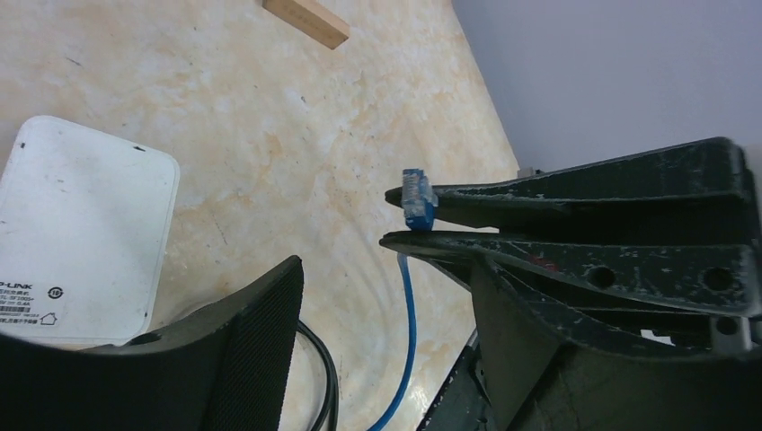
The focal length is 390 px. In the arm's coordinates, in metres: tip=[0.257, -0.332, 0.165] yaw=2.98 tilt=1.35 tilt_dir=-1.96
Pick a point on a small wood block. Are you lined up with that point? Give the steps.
Small wood block: pixel (313, 17)
Where the gripper would land, going straight down: (220, 306)
Gap right in the image: about 0.025 m
Gap up in the image: about 0.244 m
Image right, in the arm's axes = (cos(yaw), sin(yaw)) = (cos(2.98), sin(2.98)) = (-0.987, 0.161)
Image up, in the arm's axes = (-sin(yaw), cos(yaw)) = (-0.161, -0.987)
Move = gap right * image right + gap up * image up = 0.025 * (-0.987, 0.161) + 0.244 * (-0.161, -0.987) = (-0.064, -0.237) m
Target = tip + move = (0.257, -0.332) + (-0.064, -0.237) = (0.193, -0.569) m
Distance to move = sqrt((-0.064)^2 + (-0.237)^2) = 0.245 m
Lined up (within 0.02 m)? 0.245 >= 0.02, so no
